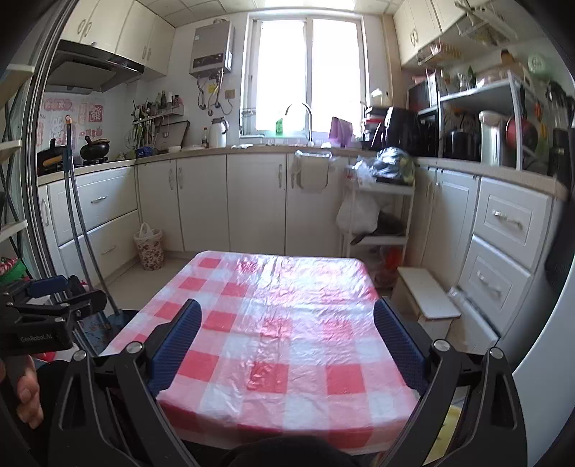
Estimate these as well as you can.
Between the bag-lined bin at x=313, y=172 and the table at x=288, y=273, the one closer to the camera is the table.
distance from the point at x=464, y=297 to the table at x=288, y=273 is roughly 0.669 meters
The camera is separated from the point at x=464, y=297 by 0.608 meters.
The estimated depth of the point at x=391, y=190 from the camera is 0.983 meters.
